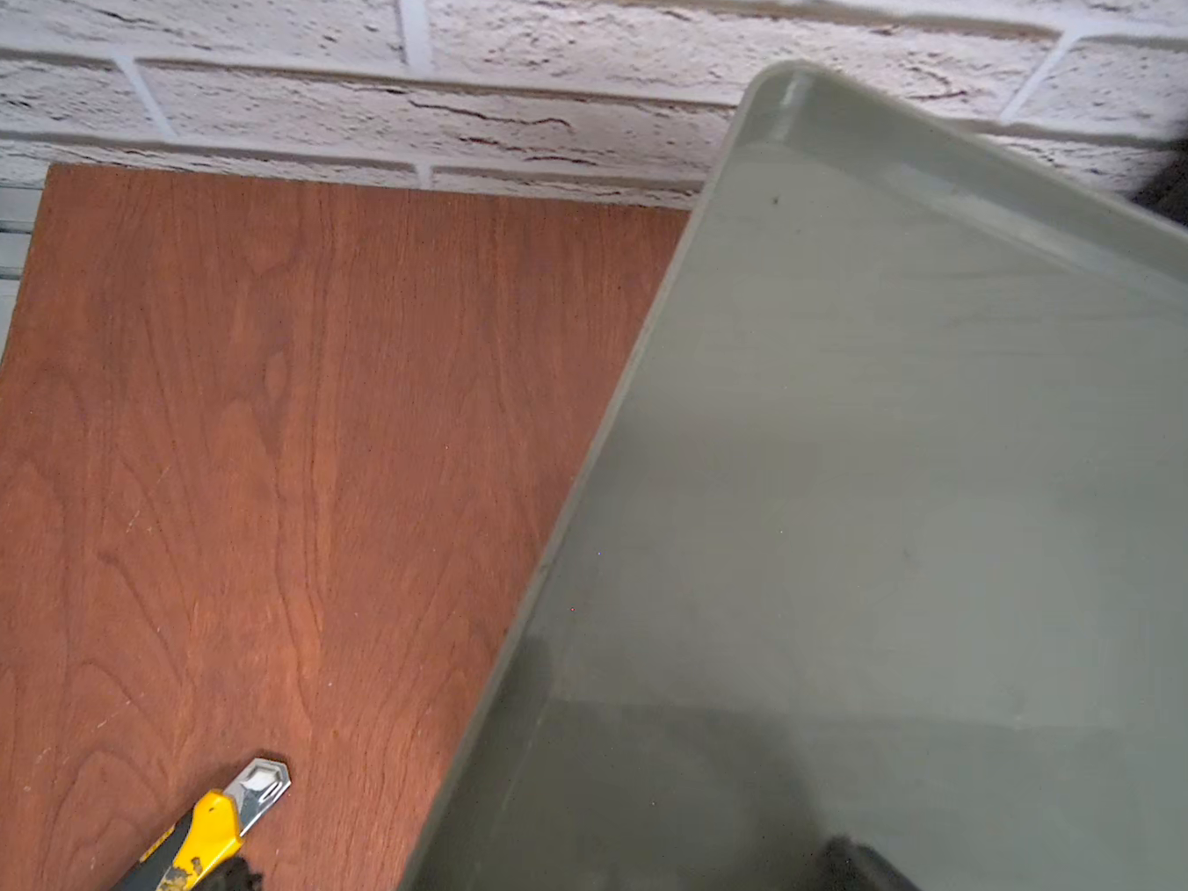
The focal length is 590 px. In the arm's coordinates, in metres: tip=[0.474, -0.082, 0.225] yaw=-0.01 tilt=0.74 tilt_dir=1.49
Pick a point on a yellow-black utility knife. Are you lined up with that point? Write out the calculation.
Yellow-black utility knife: at (204, 839)
Going straight down, the gripper lands at: (526, 761)
Offset right in the image ≈ -0.147 m
Offset up in the image ≈ -0.028 m
Image right, in the arm's axes = (cos(yaw), sin(yaw)) = (cos(-0.01), sin(-0.01)) = (1.000, -0.010)
Image up, in the arm's axes = (-sin(yaw), cos(yaw)) = (0.010, 1.000)
Move = offset right * image right + offset up * image up = -0.147 * (1.000, -0.010) + (-0.028) * (0.010, 1.000) = (-0.147, -0.027) m
Target = tip + move = (0.474, -0.082) + (-0.147, -0.027) = (0.327, -0.109) m
Distance to move = sqrt((-0.147)^2 + (-0.027)^2) = 0.149 m
Lined up (within 0.02 m)? 0.149 >= 0.02, so no
